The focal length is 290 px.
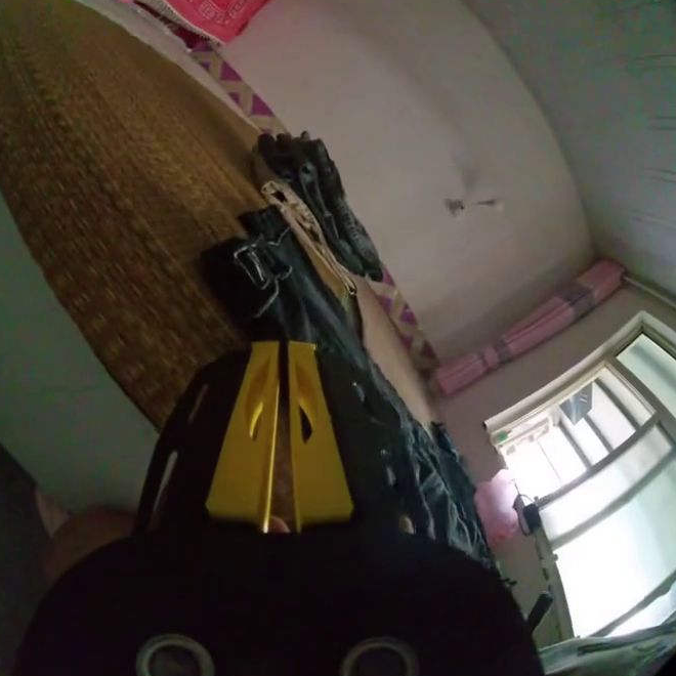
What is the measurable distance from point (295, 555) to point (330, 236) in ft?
2.289

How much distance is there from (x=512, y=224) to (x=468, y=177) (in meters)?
0.564

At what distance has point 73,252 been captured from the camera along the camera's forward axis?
118 millimetres

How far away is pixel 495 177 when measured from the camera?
1.948 meters

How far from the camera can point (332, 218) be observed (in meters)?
0.654

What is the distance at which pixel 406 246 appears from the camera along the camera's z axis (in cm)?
225.2

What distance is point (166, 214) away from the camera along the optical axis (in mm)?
188

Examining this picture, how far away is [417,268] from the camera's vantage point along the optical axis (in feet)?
7.679

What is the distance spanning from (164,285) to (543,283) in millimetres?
3103

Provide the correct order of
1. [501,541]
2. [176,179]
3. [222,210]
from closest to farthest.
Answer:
[176,179] < [222,210] < [501,541]

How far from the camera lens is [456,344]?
2672mm

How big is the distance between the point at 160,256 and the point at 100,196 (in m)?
0.063

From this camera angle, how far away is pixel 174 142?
0.282 meters

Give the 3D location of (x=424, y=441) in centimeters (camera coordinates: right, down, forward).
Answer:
(25.0, 28.7, 77.2)

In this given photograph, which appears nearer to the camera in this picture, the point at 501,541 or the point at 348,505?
the point at 348,505

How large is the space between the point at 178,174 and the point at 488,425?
248.2cm

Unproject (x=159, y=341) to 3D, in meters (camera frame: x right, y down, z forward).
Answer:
(-0.109, 0.002, 0.155)

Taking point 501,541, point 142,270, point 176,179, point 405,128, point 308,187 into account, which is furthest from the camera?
point 405,128

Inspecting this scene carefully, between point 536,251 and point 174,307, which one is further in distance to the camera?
point 536,251

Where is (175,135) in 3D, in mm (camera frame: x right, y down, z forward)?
(-212, -284, 298)

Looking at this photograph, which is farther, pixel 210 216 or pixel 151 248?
pixel 210 216

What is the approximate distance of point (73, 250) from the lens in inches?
4.65

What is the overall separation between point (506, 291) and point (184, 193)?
2789 mm
